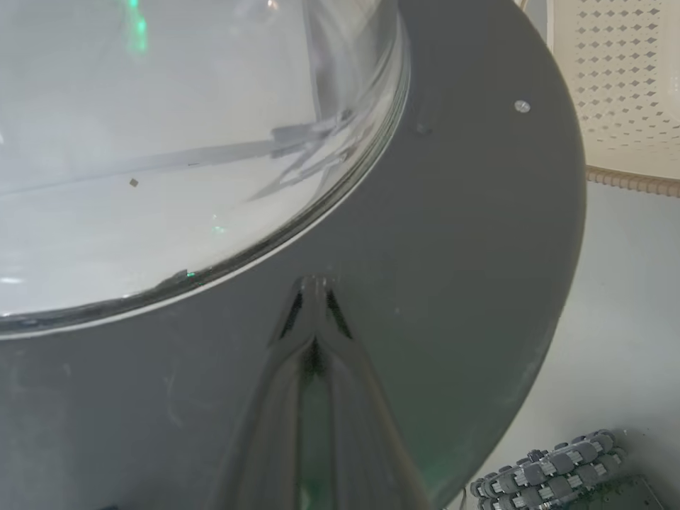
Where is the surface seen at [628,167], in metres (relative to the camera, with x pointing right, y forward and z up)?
(0.221, 0.283, 0.067)

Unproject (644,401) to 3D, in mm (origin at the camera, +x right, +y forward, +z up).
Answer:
(341, 412, -165)

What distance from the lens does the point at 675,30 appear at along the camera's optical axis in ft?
0.89

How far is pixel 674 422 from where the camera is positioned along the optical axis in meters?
0.38

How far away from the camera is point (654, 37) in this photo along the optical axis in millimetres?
275

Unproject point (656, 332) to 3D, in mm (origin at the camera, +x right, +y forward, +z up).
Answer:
(341, 398, -84)

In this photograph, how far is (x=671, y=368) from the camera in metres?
0.38

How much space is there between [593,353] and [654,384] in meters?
0.07

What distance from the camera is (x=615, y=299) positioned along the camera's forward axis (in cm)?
44.2

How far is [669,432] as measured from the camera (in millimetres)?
385

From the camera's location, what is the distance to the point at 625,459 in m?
0.43

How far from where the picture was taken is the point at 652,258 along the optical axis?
0.40m

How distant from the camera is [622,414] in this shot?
437 millimetres

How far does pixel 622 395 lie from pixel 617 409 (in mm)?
21
